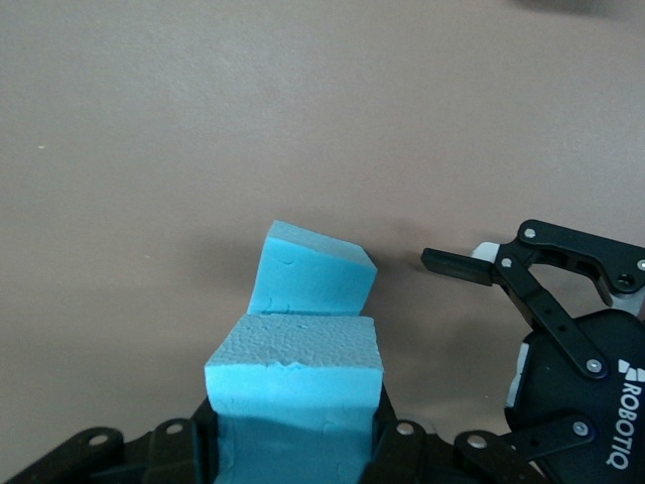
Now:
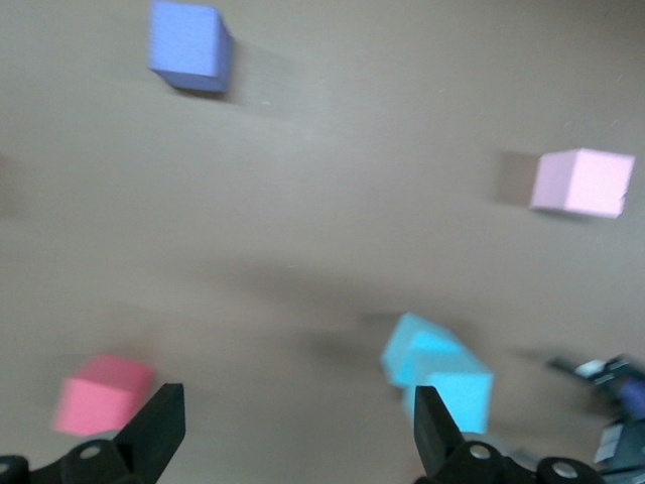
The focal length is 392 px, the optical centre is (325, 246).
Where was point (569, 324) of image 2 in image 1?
[579, 217]
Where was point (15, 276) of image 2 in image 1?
out of view
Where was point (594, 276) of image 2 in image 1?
[619, 124]
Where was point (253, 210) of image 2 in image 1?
out of view
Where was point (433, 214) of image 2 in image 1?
[300, 20]
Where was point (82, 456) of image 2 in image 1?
on the gripper
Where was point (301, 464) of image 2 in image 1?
out of view
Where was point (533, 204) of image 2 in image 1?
out of view
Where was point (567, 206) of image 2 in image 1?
out of view
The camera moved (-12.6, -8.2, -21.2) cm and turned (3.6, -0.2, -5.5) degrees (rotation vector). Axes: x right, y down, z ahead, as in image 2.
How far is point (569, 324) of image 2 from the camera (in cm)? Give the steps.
Same point in image 1: (579, 217)
Lens distortion: small
Corrected for the turn = (579, 217) rotated by (-3.6, 0.2, 5.5) degrees = (581, 266)
Disparity in y = 266 - 324 = -58 px
Pixels from centre = 266 - 246 = 20 px
Depth = (focal length · move down - pixels from centre · move ahead) / disparity = (392 · (-8.2) - 20 · (-21.2)) / (-58) = (-3214.4 - (-424)) / (-58) = -2790.4 / (-58) = 48.1 cm
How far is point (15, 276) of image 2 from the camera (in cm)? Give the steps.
Same point in image 1: out of view, so can't triangulate
Depth ≈ 43.0 cm
